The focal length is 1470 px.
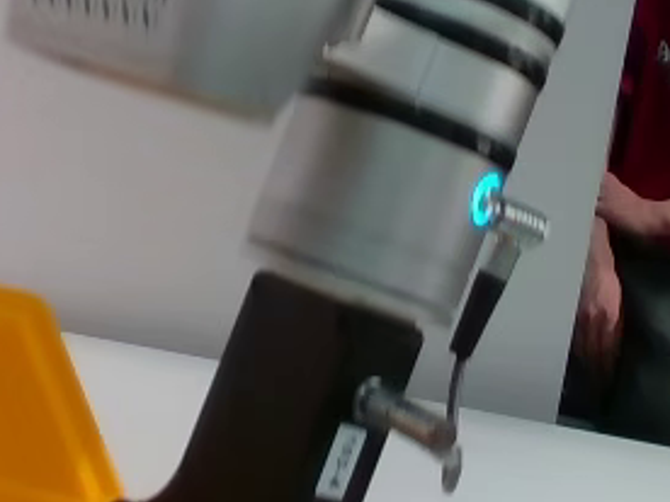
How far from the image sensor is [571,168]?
764mm

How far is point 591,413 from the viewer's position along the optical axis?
2025 millimetres

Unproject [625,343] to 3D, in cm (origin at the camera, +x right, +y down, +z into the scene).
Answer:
(38.6, 12.4, 195.4)

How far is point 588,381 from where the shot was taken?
6.611 ft

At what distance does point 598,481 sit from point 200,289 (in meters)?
0.240

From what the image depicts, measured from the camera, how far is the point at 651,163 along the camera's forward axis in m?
2.113

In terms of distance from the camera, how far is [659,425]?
6.299 feet

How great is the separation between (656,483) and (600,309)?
1.285 meters

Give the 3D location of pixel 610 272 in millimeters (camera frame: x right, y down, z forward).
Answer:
(378, 30, 2011)

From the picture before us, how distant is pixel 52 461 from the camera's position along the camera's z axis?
469mm

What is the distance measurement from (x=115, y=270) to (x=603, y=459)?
0.279 meters

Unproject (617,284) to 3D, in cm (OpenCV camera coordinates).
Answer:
(38.7, 4.7, 200.7)

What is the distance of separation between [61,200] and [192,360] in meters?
0.112

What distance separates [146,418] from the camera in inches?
27.64

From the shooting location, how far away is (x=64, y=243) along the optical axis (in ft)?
2.654

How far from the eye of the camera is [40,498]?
0.471 metres
